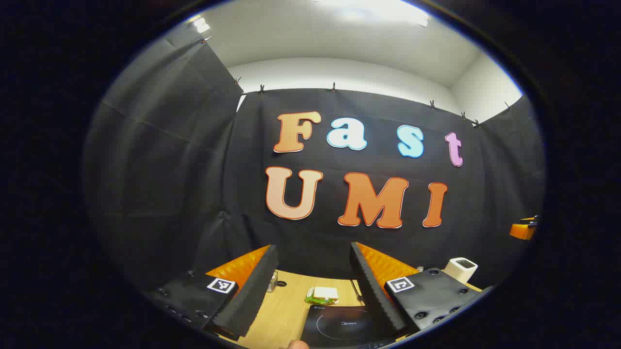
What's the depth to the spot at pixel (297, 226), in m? 0.786 m
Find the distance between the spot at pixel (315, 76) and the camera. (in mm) 1129 mm
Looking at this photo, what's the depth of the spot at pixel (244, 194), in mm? 885 mm
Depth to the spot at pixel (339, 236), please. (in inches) 28.5 in
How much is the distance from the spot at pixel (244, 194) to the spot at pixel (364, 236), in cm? 73.4 cm
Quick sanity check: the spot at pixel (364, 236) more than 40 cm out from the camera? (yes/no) yes
